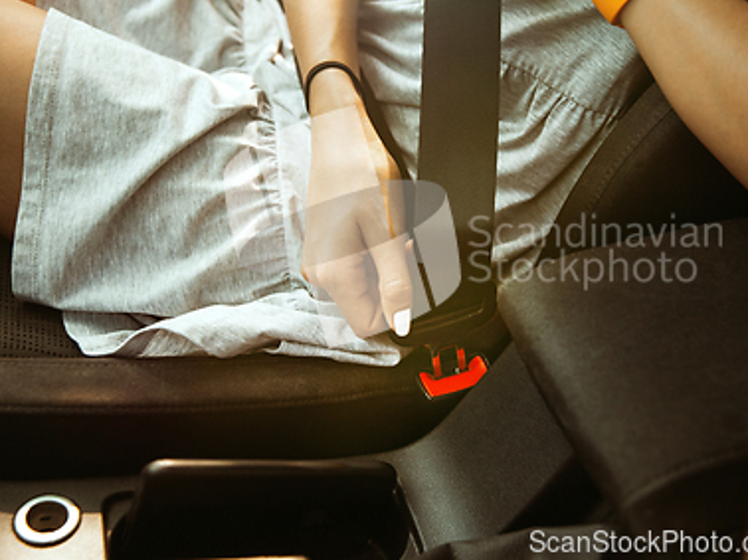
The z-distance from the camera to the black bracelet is 60.4 cm.
